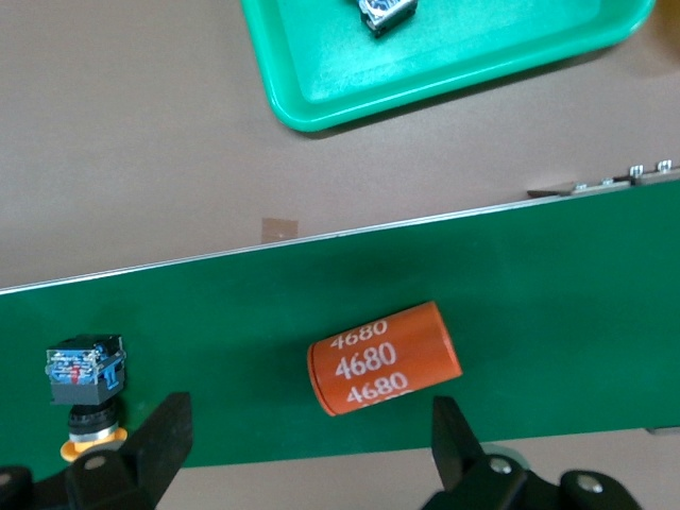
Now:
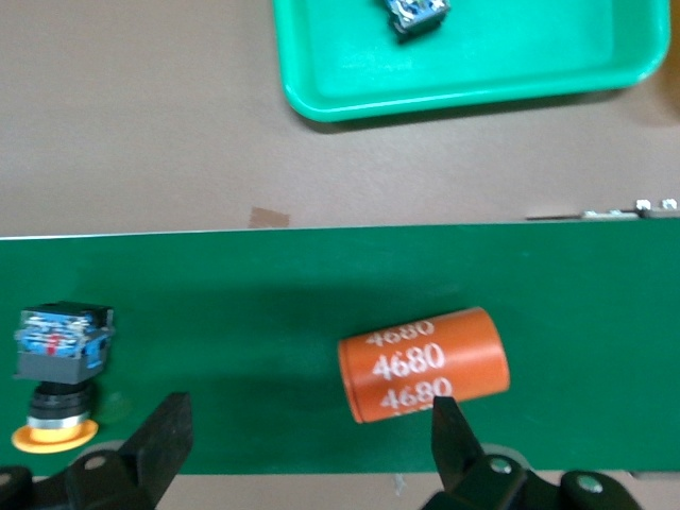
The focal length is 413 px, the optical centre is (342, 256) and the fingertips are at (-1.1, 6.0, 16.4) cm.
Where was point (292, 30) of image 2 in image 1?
[270, 47]
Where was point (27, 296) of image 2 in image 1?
[52, 334]
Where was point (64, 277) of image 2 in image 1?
[81, 313]
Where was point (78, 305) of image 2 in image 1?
[91, 338]
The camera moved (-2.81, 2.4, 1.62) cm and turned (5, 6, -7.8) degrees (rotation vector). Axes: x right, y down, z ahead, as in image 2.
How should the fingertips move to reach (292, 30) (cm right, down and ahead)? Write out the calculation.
Match in image 1: (270, 47)
Lens distortion: small
With the camera's turn undone = (270, 47) rotated by (-5, -6, 7.8) degrees = (255, 76)
Shift in y = 76 − 30 = 46 px
Pixels from centre = 76 − 256 = -180 px
Depth = (focal length × move down − pixels from centre × move ahead) / shift = (413 × 2.4 − (-180) × 1.62) / 46 = (991.2 − (-291.6)) / 46 = 1282.8 / 46 = 27.9 cm
Right of the camera ≈ -3.4 cm
Down from the camera ≈ -15.5 cm
Offset = (right, down, depth) − fingertips = (-3.4, -15.5, 27.9) − (-1.1, 6.0, 16.4) = (-2.3, -21.5, 11.5) cm
If I closed now, would that point be between the fingertips? no
